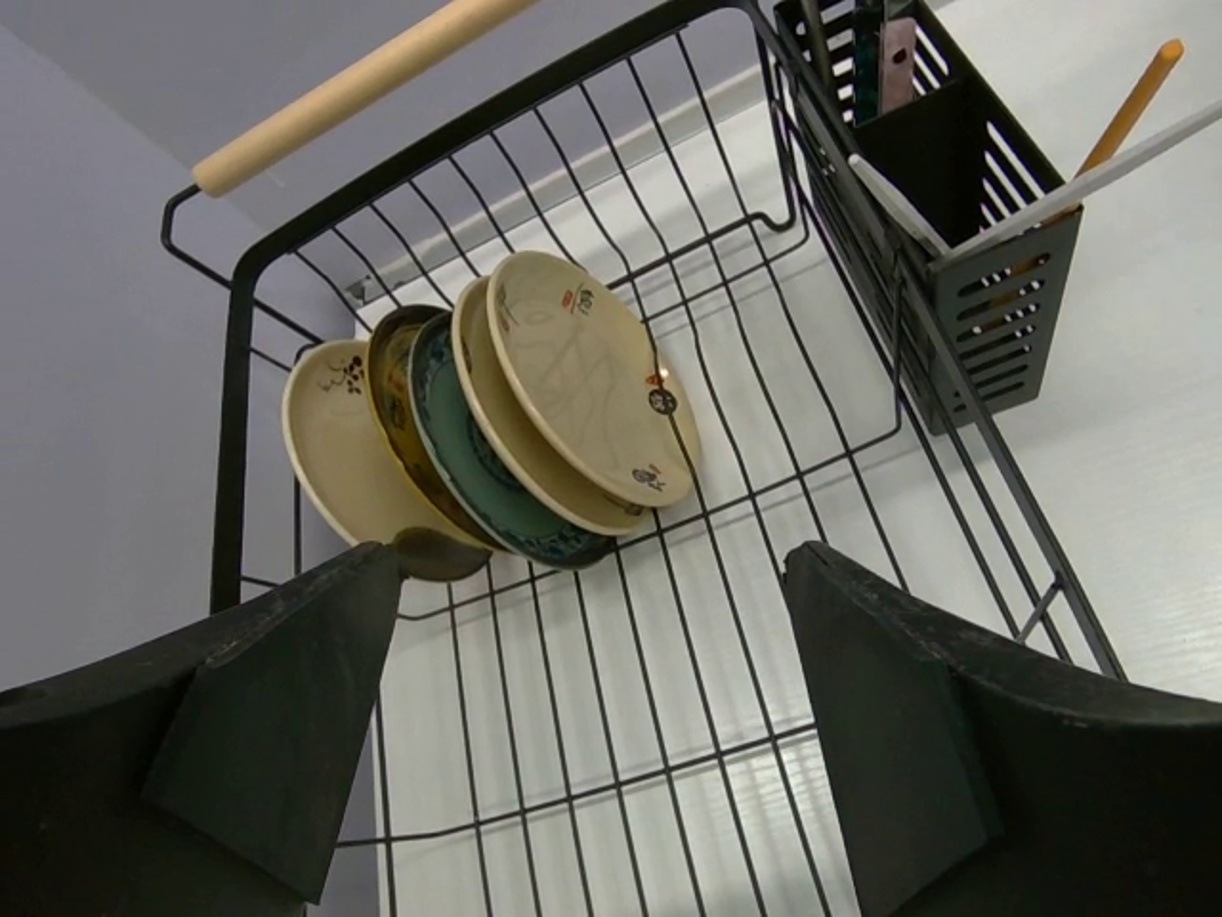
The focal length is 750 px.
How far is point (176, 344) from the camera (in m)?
0.461
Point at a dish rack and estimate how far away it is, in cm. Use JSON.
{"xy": [596, 744], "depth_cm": 38.6}
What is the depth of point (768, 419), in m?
0.418
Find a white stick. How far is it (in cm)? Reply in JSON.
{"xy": [888, 195], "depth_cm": 23.8}
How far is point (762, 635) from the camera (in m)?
0.374
